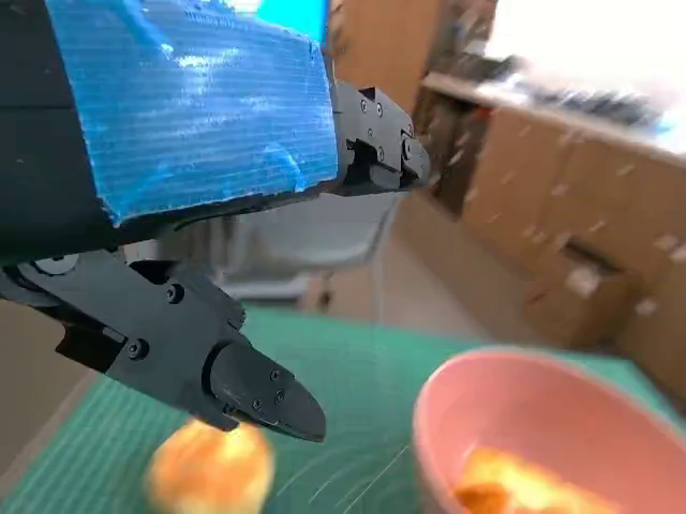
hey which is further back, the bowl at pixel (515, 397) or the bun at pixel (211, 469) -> bowl
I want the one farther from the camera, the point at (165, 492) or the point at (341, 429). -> point at (341, 429)
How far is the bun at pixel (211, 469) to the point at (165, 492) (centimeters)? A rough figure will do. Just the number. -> 3
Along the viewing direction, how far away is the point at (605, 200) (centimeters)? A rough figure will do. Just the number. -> 172
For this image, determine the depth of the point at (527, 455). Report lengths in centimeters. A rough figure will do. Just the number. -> 33
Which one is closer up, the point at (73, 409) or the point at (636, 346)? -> point at (73, 409)
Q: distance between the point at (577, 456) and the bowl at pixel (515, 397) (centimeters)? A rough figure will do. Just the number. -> 6
